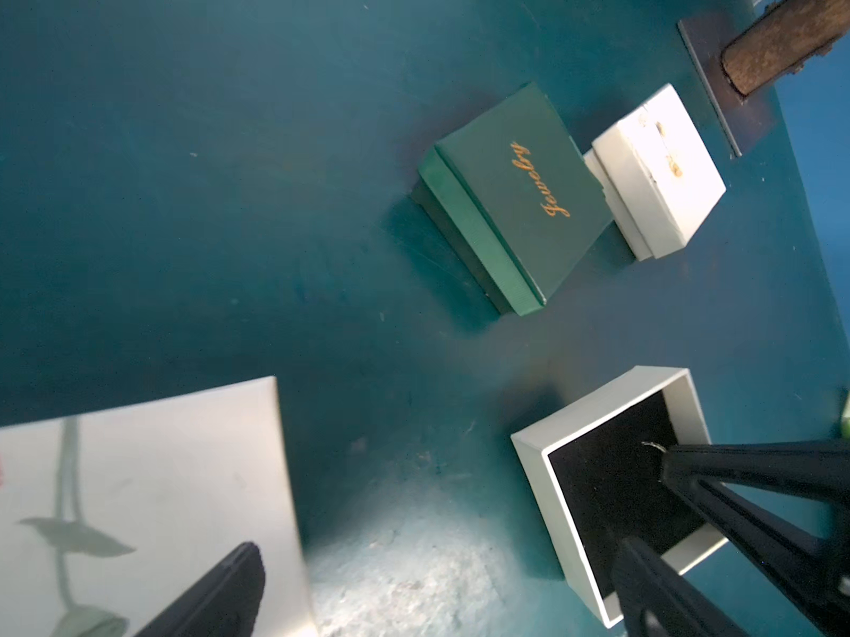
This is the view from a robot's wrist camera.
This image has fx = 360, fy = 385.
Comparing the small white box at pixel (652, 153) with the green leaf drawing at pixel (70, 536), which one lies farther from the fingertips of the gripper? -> The small white box
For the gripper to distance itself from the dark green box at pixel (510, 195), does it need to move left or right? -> Left
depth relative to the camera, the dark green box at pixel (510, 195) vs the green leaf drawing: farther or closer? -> Farther
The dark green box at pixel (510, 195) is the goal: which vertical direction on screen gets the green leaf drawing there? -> Up
